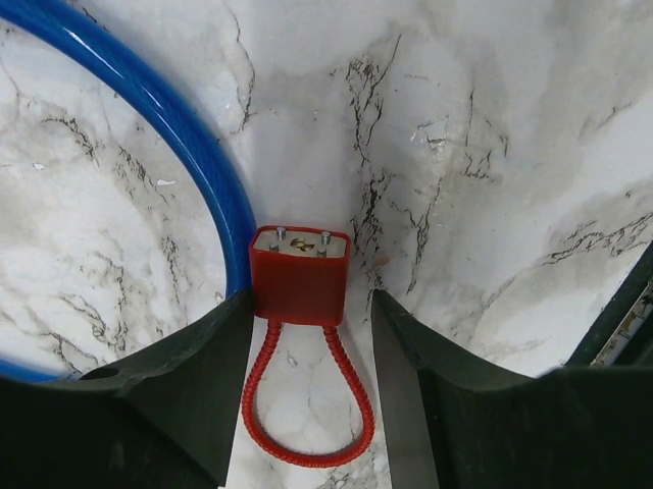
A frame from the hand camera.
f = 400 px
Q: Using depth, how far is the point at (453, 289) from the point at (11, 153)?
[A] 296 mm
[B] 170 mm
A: [B]
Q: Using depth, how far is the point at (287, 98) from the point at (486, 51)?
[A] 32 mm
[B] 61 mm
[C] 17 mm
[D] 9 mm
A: [B]
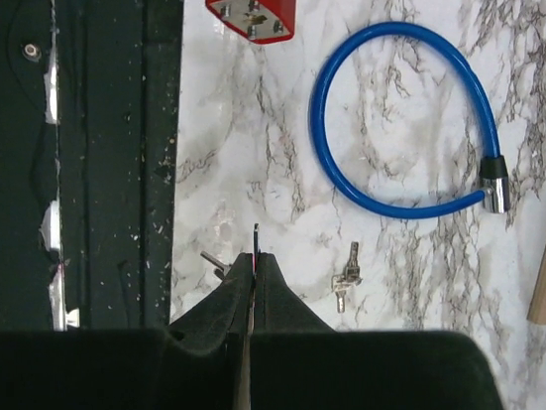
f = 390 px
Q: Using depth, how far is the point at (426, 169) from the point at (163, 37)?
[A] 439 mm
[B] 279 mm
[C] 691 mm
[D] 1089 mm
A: [B]
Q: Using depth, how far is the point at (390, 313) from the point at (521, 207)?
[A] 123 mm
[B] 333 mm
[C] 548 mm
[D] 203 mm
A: [D]
